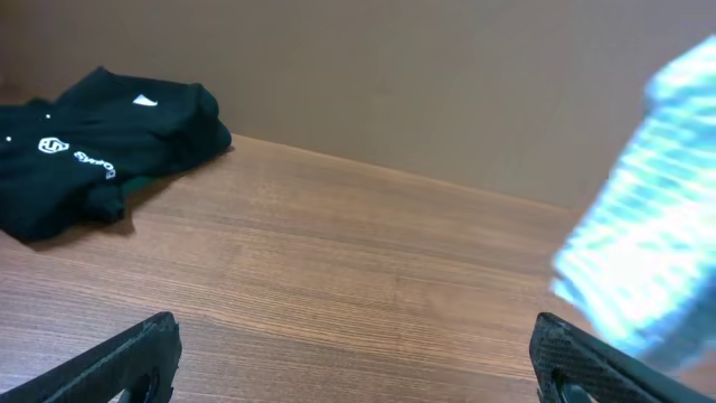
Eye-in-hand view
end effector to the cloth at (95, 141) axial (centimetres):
30.4
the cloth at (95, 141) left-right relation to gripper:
left
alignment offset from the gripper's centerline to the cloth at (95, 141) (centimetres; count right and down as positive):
(-28.3, 3.9)
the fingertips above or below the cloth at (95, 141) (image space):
below
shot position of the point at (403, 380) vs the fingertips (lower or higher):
lower
